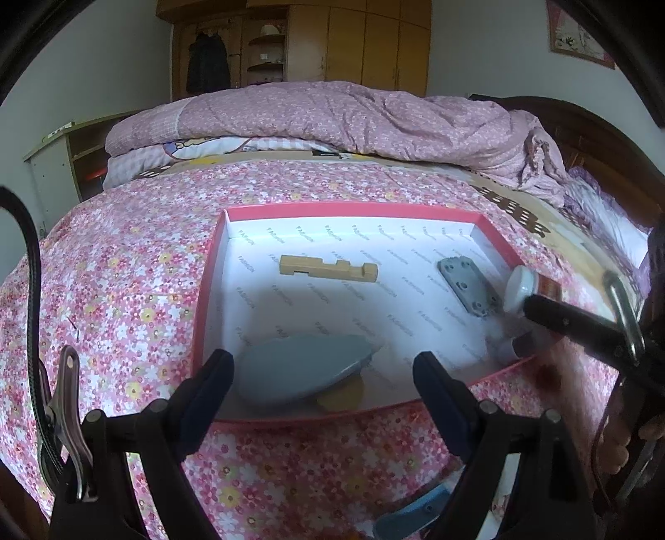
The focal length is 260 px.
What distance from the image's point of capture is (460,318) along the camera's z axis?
0.613 ft

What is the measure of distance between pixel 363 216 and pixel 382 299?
0.299 ft

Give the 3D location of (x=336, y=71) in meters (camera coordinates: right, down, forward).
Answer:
(0.161, -2.313, 2.050)

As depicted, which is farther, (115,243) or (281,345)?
(115,243)

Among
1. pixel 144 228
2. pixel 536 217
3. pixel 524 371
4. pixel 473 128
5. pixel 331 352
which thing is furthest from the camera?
pixel 473 128

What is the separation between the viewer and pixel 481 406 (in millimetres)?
68

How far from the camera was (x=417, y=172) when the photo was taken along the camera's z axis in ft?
1.687

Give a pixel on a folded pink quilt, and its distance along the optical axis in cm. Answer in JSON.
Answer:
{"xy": [333, 116], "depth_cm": 61.2}

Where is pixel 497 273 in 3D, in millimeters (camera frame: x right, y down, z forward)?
(192, -11, 231)

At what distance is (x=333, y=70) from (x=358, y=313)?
2992mm

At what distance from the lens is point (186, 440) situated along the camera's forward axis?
6.2 cm

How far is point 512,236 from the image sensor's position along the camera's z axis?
259 mm

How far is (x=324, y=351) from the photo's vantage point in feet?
0.424

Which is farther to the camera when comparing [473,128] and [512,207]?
[473,128]

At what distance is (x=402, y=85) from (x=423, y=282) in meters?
3.171

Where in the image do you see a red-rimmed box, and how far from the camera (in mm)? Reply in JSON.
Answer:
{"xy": [353, 208], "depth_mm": 233}

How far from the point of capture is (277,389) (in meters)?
0.116

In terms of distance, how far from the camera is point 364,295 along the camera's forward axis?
0.194 metres

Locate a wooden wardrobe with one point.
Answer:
(358, 42)

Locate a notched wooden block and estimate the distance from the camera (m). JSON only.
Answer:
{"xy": [328, 268], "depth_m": 0.195}

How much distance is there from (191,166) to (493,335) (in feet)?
2.274

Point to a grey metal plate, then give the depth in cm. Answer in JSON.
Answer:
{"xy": [470, 287], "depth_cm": 20.4}

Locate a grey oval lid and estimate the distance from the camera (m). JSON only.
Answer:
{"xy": [304, 368], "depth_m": 0.122}
